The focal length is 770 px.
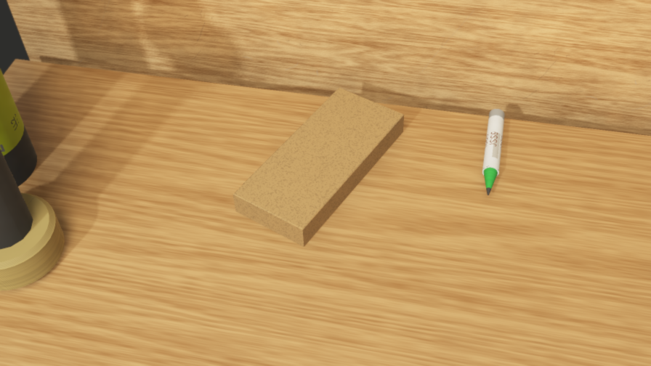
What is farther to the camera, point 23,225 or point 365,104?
point 365,104

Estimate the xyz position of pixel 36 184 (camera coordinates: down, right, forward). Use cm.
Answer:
(0.2, -26.3, 70.4)

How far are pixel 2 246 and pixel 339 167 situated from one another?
282 mm

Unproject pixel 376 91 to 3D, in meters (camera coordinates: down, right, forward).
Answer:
(-0.095, 0.053, 0.806)

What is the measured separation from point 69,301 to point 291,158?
8.68 inches

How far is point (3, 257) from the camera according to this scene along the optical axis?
0.604 metres

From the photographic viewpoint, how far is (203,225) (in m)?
0.666

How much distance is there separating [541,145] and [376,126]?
0.156 m

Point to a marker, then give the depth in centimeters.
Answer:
(492,147), 70.1 centimeters

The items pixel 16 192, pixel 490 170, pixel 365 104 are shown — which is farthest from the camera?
pixel 365 104

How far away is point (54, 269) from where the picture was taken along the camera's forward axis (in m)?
0.639

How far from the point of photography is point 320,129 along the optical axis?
709 mm

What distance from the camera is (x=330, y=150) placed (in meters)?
0.690

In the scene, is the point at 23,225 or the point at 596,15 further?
the point at 596,15

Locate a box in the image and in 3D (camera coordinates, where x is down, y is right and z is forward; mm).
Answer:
[319,165], at (-15, -5, 678)

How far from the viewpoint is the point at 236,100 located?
0.776m

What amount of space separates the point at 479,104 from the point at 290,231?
266mm

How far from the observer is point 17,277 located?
61.3 cm

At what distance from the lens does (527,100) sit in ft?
2.535
